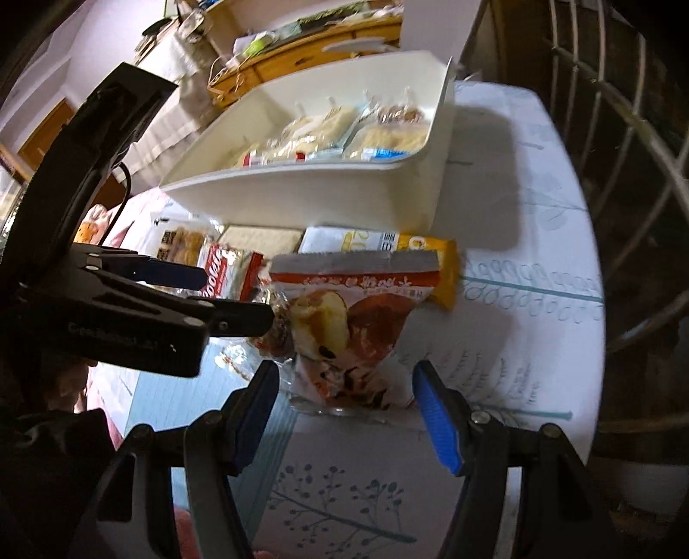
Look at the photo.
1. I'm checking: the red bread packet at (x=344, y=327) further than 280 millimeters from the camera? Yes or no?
No.
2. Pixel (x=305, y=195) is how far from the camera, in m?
It's roughly 0.186 meters from the lens.
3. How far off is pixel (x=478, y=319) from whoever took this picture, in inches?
It's 6.5 inches away.
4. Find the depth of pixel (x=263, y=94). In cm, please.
32.5 centimeters from the camera.
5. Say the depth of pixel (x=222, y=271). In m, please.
It's 0.213 meters away.
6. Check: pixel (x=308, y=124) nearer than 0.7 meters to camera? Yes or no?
Yes.
